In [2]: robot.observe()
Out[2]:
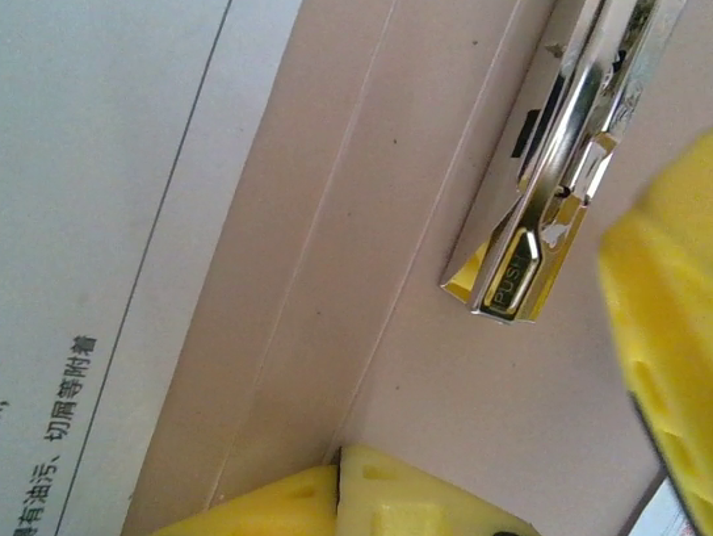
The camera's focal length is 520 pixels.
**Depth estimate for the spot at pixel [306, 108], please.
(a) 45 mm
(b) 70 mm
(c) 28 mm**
(b) 70 mm

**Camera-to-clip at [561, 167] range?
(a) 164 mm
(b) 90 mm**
(b) 90 mm

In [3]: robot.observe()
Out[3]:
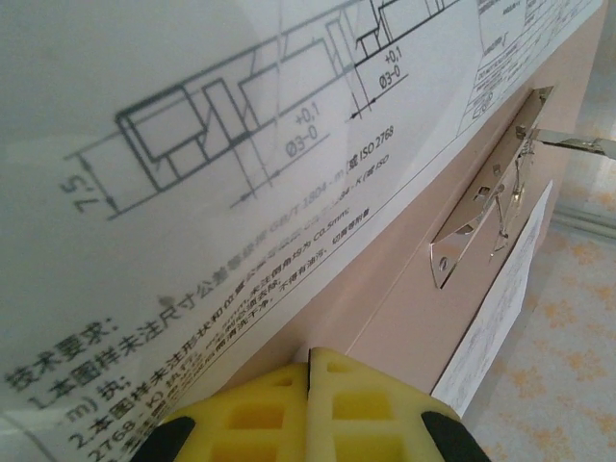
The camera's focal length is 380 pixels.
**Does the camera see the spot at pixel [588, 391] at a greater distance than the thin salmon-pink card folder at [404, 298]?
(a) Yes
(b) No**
(a) Yes

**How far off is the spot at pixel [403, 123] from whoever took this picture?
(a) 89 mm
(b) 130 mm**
(a) 89 mm

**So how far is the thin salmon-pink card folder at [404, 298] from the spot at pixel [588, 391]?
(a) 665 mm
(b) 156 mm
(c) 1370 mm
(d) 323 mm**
(a) 665 mm

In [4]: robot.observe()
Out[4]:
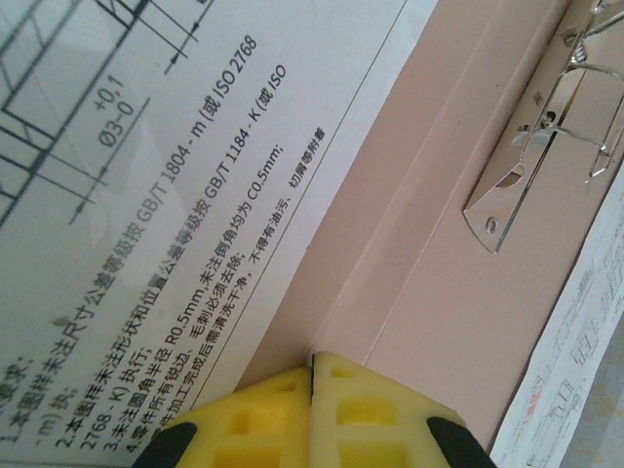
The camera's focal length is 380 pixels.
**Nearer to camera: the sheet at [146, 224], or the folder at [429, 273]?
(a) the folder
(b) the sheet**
(b) the sheet

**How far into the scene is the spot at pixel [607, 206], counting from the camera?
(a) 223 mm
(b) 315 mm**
(a) 223 mm

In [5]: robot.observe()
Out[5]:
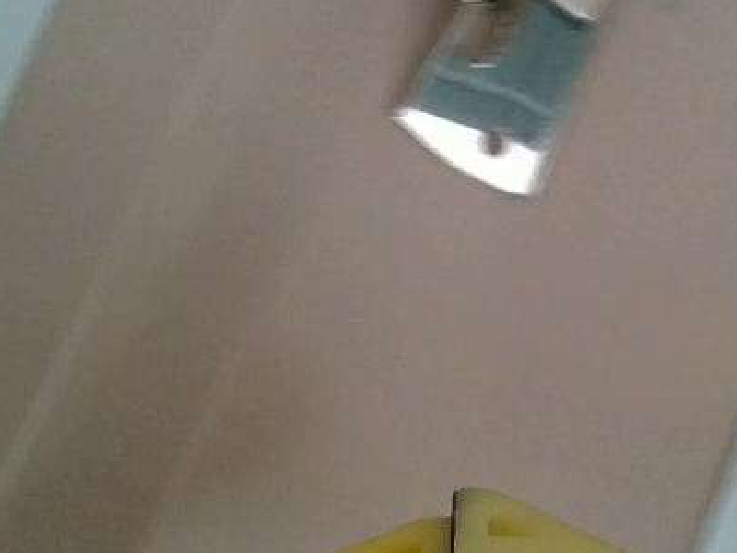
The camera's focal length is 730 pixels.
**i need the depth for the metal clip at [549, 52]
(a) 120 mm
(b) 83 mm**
(a) 120 mm

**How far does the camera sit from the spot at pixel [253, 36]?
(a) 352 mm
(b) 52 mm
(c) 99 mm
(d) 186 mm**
(c) 99 mm

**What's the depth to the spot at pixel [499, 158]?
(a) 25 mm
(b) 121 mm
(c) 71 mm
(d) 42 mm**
(b) 121 mm

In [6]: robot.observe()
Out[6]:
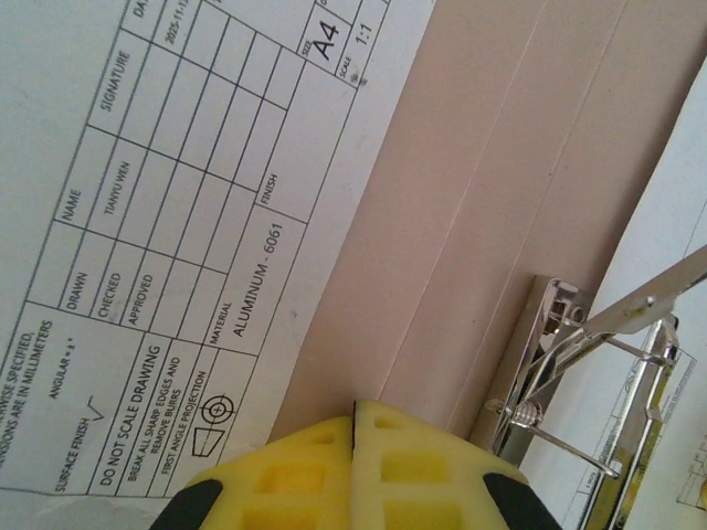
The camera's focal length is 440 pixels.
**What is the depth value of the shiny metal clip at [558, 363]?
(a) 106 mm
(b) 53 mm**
(a) 106 mm

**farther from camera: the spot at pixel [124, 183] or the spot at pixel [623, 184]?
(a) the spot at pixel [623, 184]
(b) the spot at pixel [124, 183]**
(a) the spot at pixel [623, 184]

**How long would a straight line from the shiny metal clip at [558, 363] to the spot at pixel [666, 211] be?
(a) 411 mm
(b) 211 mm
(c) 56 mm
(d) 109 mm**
(c) 56 mm

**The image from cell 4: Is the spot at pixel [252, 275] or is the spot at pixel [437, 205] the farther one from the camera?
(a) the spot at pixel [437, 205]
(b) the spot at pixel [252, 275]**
(a) the spot at pixel [437, 205]

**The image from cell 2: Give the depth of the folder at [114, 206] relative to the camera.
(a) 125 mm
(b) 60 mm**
(b) 60 mm

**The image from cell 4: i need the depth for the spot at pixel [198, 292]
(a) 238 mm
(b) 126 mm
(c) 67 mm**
(c) 67 mm

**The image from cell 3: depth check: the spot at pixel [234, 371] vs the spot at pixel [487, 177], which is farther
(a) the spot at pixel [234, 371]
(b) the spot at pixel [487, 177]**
(b) the spot at pixel [487, 177]

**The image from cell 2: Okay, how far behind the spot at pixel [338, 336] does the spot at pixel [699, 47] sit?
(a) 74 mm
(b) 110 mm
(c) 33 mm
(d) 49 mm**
(c) 33 mm

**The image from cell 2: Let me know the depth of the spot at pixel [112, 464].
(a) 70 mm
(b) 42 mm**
(a) 70 mm

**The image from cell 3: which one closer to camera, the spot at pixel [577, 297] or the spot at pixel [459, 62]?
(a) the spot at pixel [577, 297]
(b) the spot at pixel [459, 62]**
(b) the spot at pixel [459, 62]

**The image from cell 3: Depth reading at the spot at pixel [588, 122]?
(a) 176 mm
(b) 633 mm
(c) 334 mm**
(c) 334 mm

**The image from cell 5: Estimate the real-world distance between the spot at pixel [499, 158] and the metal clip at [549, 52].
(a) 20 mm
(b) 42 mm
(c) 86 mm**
(a) 20 mm

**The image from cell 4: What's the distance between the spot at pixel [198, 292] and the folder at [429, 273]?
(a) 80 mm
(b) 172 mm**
(a) 80 mm

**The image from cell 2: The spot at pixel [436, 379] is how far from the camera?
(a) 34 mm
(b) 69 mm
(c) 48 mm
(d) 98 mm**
(d) 98 mm

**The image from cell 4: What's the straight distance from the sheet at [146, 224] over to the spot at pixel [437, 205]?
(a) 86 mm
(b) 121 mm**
(a) 86 mm

